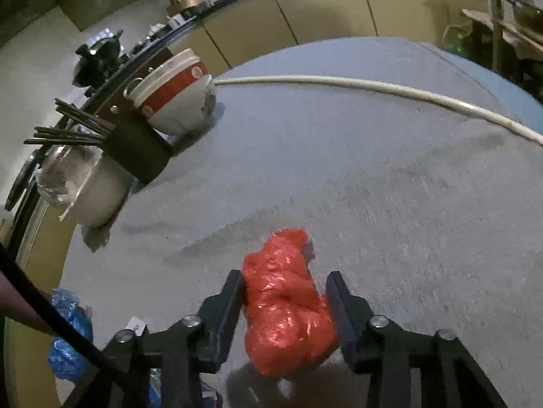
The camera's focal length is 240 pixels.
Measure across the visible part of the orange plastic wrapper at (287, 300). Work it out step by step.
Actual size ≈ 3.9 cm
Opposite edges: (245, 313), (317, 292)
Apparent size = √((317 - 245)² + (313 - 292)²) = 75 px
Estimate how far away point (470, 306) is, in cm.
9.5
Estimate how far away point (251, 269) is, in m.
0.13
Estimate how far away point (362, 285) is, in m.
0.13
